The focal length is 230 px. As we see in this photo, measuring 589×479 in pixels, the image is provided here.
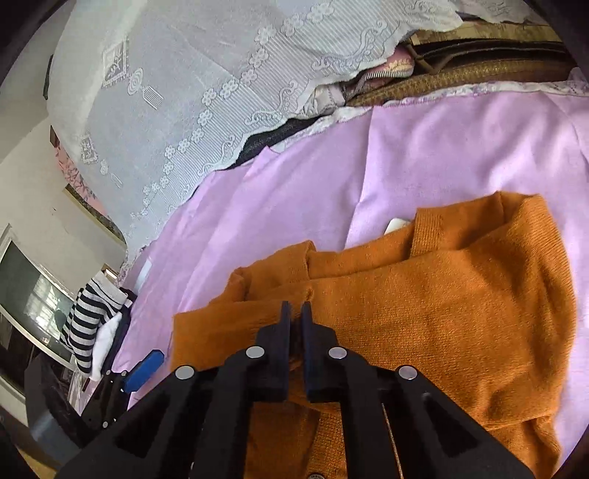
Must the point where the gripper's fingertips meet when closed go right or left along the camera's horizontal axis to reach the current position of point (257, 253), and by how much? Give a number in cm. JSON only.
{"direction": "left", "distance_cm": 5.1}

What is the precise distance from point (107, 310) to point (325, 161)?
570mm

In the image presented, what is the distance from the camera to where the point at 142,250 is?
32.25 inches

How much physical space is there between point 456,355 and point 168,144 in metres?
0.759

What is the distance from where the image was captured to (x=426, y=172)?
0.179 metres

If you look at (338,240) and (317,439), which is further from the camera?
(338,240)

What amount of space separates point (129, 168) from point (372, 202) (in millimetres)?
853

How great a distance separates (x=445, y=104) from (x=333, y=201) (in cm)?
19.2

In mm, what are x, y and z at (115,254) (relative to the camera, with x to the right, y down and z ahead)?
(-1431, 25, 1378)

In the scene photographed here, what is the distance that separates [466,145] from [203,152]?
24.45 inches

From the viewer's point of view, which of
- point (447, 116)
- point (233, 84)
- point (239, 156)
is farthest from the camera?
point (239, 156)

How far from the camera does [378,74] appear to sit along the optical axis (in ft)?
1.015

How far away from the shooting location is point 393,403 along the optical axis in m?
0.061

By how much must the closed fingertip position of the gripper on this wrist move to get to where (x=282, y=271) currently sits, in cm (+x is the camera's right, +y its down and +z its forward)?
(-1.4, -1.8, 8.1)

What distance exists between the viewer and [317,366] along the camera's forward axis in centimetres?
7.4

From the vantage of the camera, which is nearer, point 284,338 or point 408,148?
point 284,338

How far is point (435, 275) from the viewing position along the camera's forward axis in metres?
0.119

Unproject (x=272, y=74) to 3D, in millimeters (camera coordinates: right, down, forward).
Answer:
(-48, -369, 370)

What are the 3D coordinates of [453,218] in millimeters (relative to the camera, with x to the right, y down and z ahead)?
(111, -23, 131)

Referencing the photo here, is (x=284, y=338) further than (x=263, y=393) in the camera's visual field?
Yes

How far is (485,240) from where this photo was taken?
10.6cm

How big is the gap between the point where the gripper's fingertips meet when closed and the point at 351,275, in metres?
0.053

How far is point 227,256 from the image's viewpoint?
324mm

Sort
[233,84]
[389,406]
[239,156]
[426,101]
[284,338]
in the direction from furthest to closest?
1. [239,156]
2. [233,84]
3. [426,101]
4. [284,338]
5. [389,406]

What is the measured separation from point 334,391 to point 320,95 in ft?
1.618

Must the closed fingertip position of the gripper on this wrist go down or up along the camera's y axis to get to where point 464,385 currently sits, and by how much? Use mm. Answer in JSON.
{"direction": "down", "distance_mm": 30}

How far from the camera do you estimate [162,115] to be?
1.572 ft
